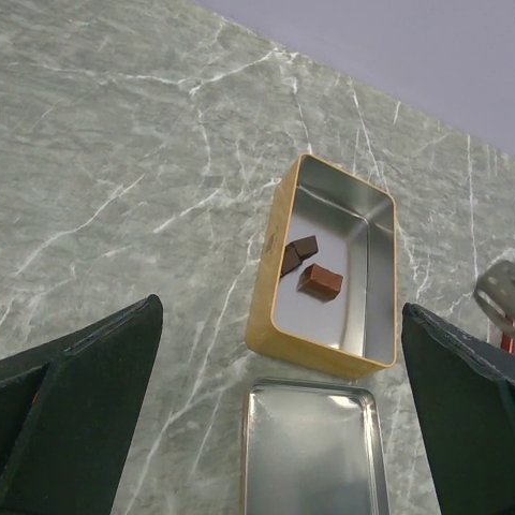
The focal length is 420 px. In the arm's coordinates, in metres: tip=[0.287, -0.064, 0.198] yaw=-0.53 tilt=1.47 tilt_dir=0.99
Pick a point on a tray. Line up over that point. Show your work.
Tray: at (313, 461)
Where the gripper would land: (159, 415)
Gap right in the picture ≈ 0.122 m
Gap up in the picture ≈ -0.020 m
Picture right, in the arm's axes = (cos(yaw), sin(yaw)) = (cos(-0.53), sin(-0.53)) = (0.863, -0.506)
Picture up, in the arm's axes = (-sin(yaw), cos(yaw)) = (0.506, 0.863)
Move = gap right × picture right + gap up × picture up = 0.122 × (0.863, -0.506) + (-0.020) × (0.506, 0.863) = (0.095, -0.079) m
Target = tip + move = (0.287, -0.064) + (0.095, -0.079) = (0.382, -0.143) m
Length of the move = √(0.095² + (-0.079)²) = 0.124 m
Lined up before the move (within 0.02 m)? 0.124 ≥ 0.02, so no
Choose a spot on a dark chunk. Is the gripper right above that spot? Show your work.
Dark chunk: at (318, 281)
Where the gripper would land: (159, 415)
Gap right in the picture ≈ 0.114 m
Gap up in the picture ≈ 0.127 m
Picture right, in the arm's axes = (cos(yaw), sin(yaw)) = (cos(-0.53), sin(-0.53)) = (0.863, -0.506)
Picture up, in the arm's axes = (-sin(yaw), cos(yaw)) = (0.506, 0.863)
Move = gap right × picture right + gap up × picture up = 0.114 × (0.863, -0.506) + 0.127 × (0.506, 0.863) = (0.163, 0.052) m
Target = tip + move = (0.287, -0.064) + (0.163, 0.052) = (0.450, -0.012) m
Length of the move = √(0.163² + 0.052²) = 0.171 m
Lined up (within 0.02 m)? 0.171 ≥ 0.02, so no
